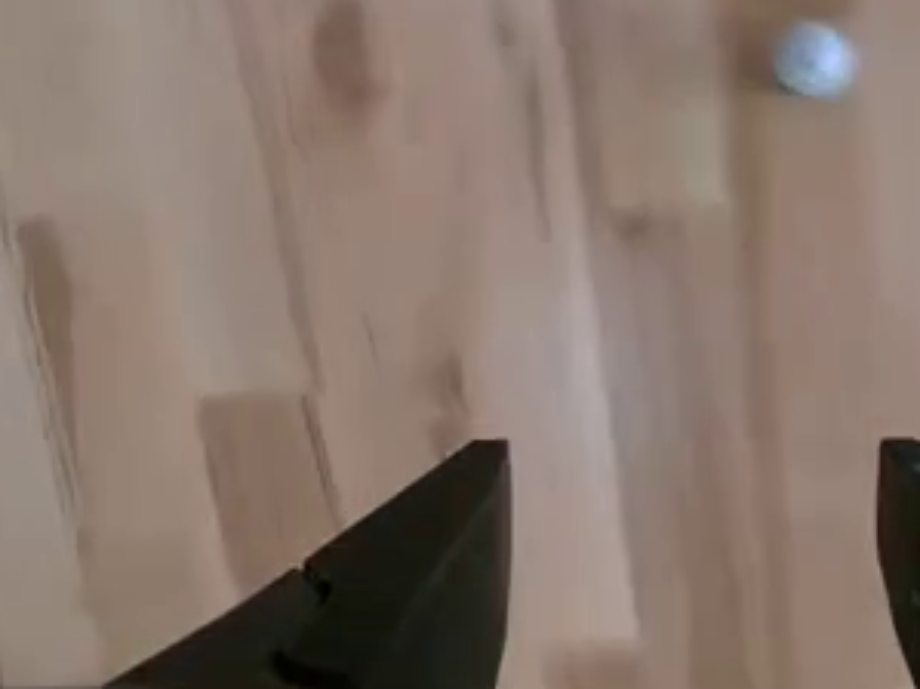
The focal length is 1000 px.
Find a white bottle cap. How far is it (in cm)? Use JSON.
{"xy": [813, 53], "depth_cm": 25.1}
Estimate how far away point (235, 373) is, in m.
0.313
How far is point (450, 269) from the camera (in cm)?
30.5
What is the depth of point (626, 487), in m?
0.318
